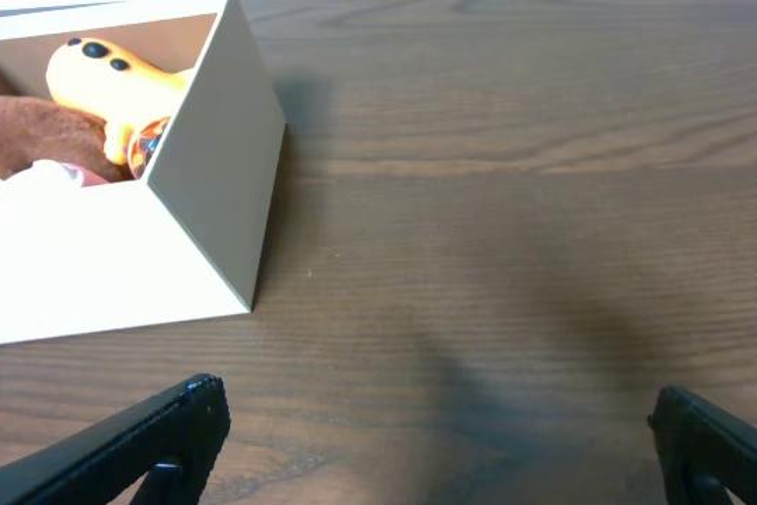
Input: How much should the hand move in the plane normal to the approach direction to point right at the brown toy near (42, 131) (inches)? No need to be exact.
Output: left 9 in and up 1 in
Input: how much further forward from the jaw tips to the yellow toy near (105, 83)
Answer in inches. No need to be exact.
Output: ~9 in
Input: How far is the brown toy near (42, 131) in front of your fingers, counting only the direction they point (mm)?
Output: ~182 mm
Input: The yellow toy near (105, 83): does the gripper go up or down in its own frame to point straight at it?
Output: up
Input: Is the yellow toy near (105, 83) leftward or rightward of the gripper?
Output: left
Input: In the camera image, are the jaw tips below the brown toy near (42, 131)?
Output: yes
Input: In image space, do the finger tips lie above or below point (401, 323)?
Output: below
